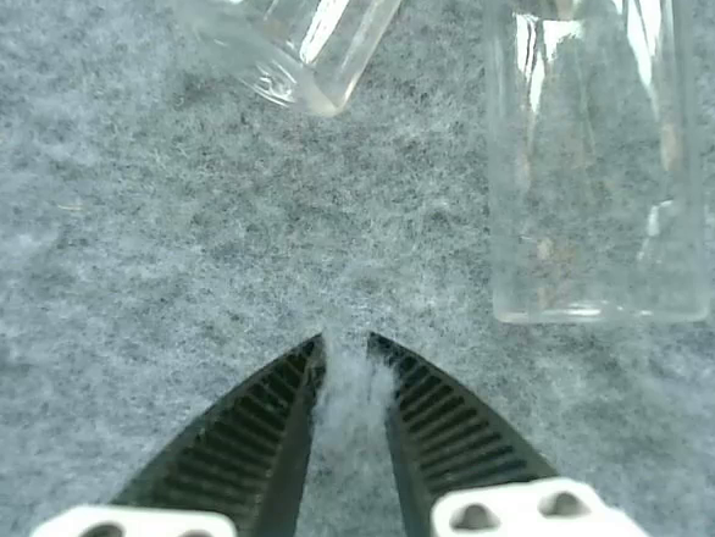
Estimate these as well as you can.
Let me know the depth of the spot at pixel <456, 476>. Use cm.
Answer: 8.7 centimeters.
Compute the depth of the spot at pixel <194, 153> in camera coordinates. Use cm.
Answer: 13.7 centimeters.
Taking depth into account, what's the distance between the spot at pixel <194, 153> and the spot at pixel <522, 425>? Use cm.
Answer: 10.4 centimeters.
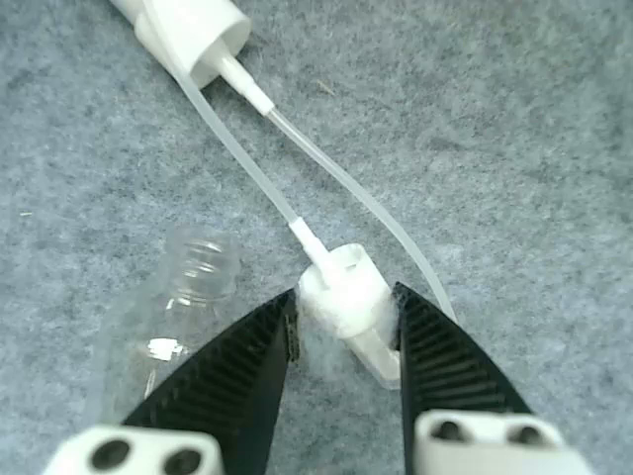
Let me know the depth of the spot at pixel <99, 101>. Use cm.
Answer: 12.3 centimeters.
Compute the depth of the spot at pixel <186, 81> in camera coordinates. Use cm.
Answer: 10.7 centimeters.
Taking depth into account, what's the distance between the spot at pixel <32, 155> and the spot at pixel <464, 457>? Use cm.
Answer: 13.1 centimeters.
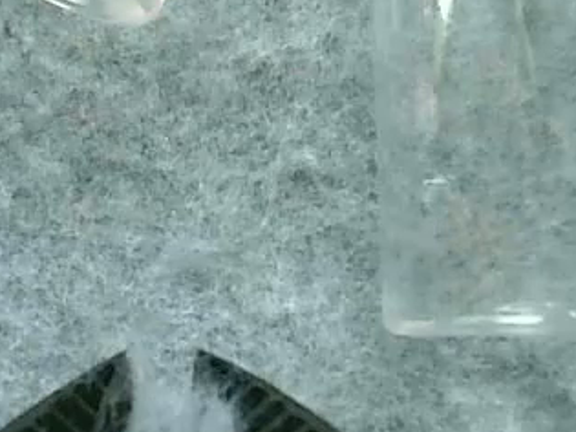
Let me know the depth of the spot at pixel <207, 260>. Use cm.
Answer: 13.4 centimeters.
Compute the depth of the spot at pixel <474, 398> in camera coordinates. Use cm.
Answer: 13.7 centimeters.
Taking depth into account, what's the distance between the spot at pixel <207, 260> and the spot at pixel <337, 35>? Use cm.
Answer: 4.3 centimeters.
